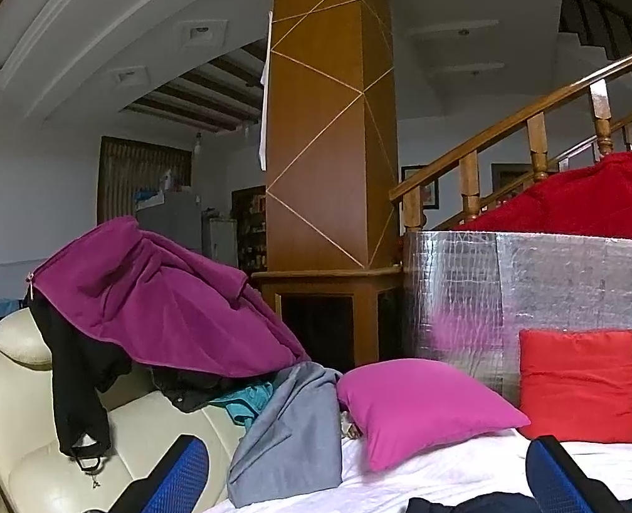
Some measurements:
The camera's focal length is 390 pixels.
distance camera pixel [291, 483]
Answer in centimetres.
I'd say 73.0 cm.

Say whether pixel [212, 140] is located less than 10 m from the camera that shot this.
yes

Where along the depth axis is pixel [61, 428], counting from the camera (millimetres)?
That's 506 mm.

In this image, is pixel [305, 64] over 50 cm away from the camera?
yes

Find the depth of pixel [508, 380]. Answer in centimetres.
It's roughly 113.3 cm from the lens.

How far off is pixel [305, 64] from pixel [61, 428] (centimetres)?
Approximately 128.2 cm.

